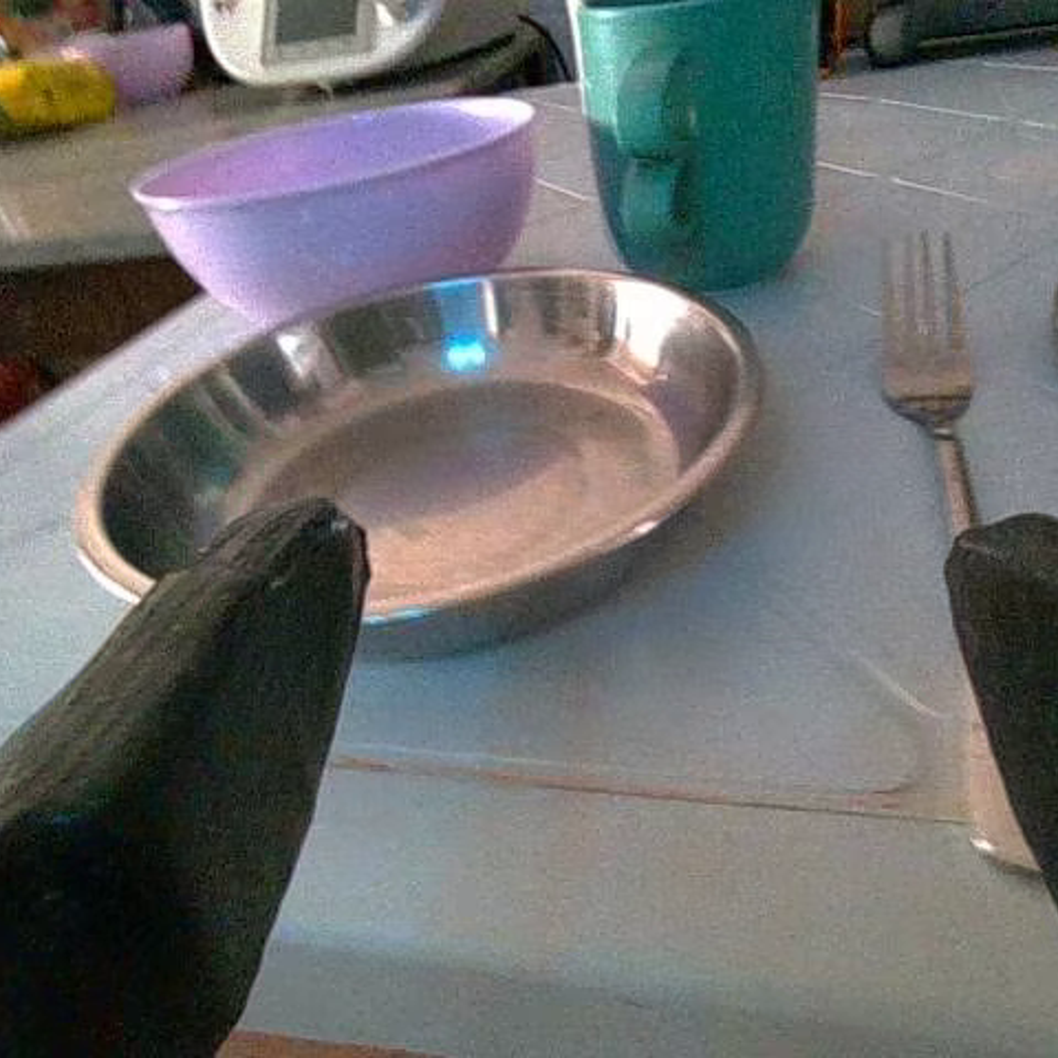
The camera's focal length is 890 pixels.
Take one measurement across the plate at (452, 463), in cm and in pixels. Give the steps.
Real span ~ 14.0 cm
Endpoints: (88, 568), (756, 377)
Span in the image = sqrt((756 - 88)**2 + (568 - 377)**2) = 695 px
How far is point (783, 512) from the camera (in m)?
0.20
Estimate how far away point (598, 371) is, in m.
0.25
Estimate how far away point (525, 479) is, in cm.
22.9
